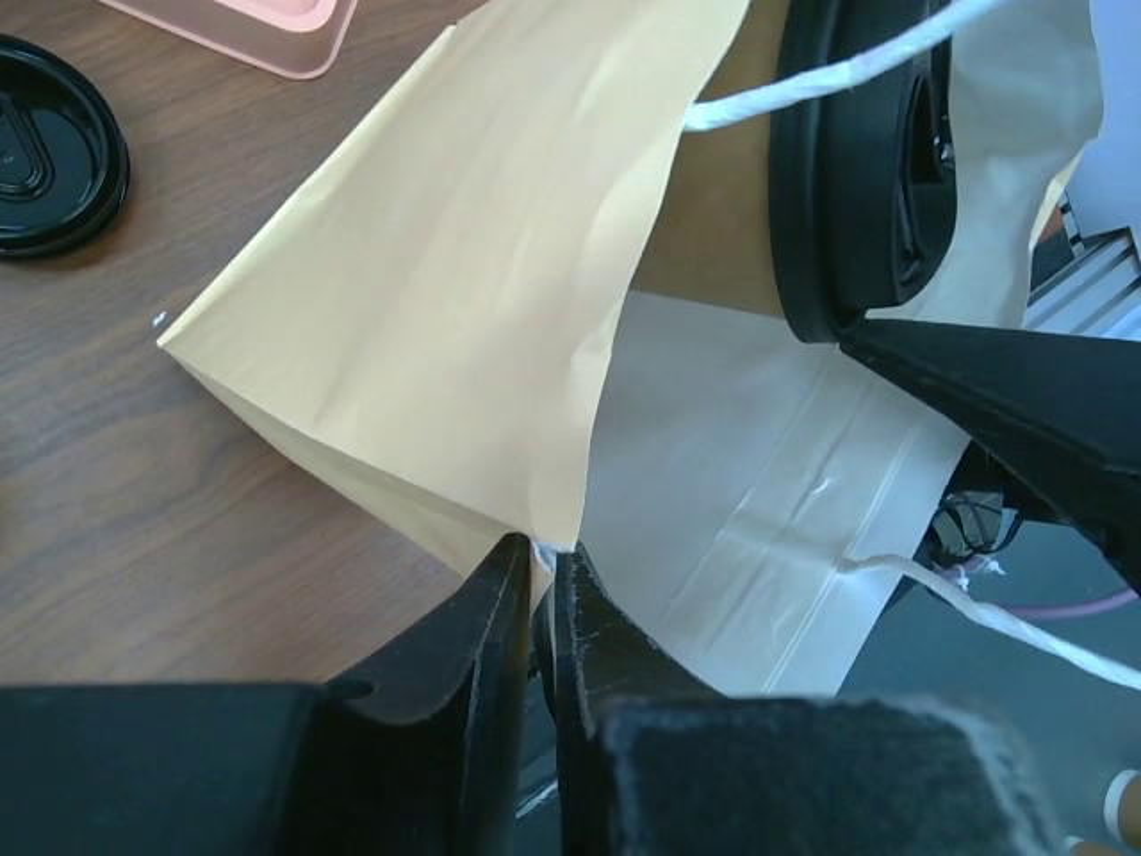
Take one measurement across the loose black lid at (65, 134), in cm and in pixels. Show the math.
True span ≈ 8.0 cm
Edges: (65, 61), (65, 254)
Span in pixels = 254 - 61 = 193 px
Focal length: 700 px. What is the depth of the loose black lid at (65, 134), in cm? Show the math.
Depth = focal length · true span / span in pixels = 700 · 8.0 / 193 = 29.0 cm
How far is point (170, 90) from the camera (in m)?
0.33
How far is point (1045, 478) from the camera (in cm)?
13.9
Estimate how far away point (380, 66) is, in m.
0.37
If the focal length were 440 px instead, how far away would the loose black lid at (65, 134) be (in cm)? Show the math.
Depth = focal length · true span / span in pixels = 440 · 8.0 / 193 = 18.2 cm
